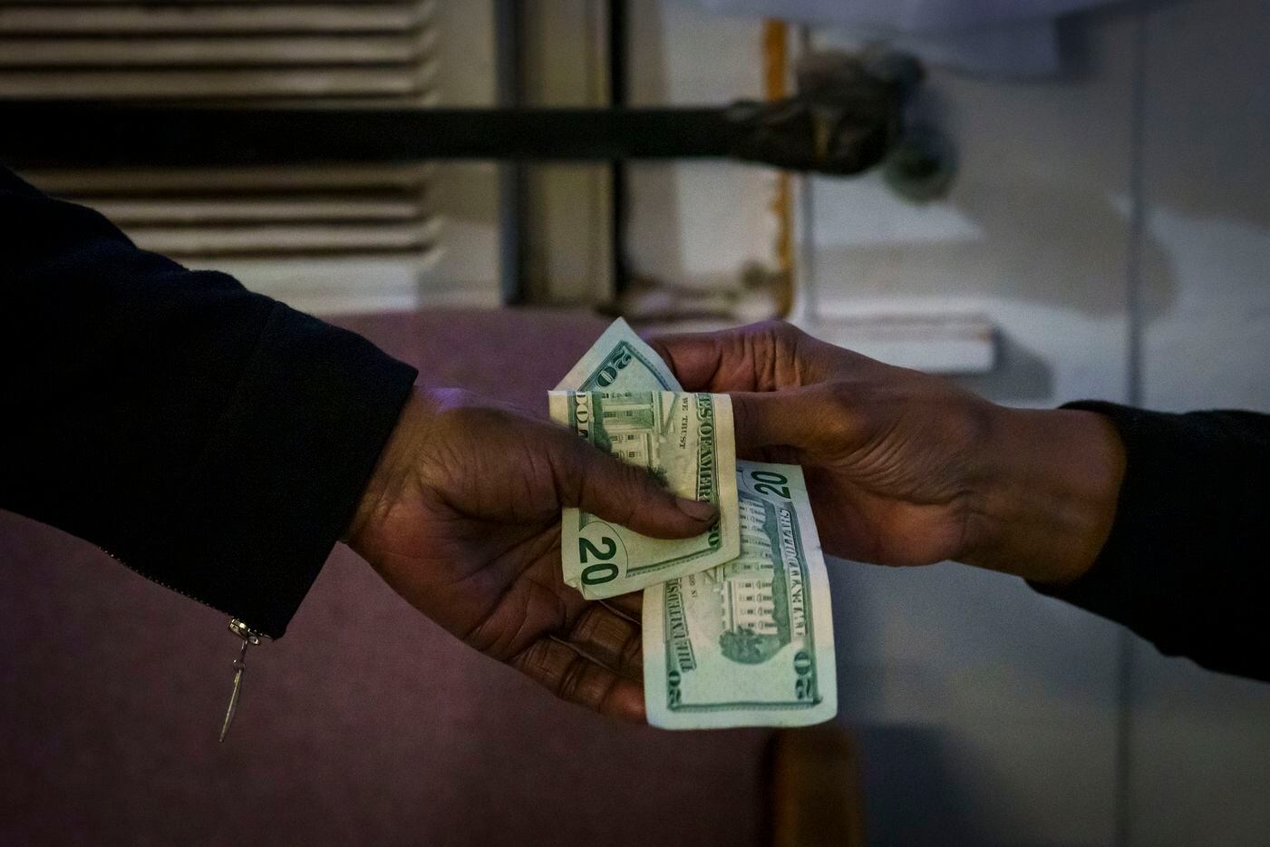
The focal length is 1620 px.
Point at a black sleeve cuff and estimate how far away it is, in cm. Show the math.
Pixel: (282, 472)
Opposite edges: (211, 603), (353, 334)
Span in the image = √((353 - 211)² + (603 - 334)²) = 304 px
True span ≈ 11.3 cm
Distance from the camera = focal length · true span / span in the image = 1620 · 11.3 / 304 = 60.2 cm
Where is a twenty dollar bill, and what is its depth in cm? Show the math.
Pixel: (746, 621)
Opposite edges: (705, 728), (799, 469)
Span in the image = √((799 - 705)² + (728 - 469)²) = 276 px
True span ≈ 10.8 cm
Distance from the camera = focal length · true span / span in the image = 1620 · 10.8 / 276 = 63.4 cm
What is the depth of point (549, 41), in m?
0.904
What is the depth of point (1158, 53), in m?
0.869
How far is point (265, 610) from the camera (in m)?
0.603
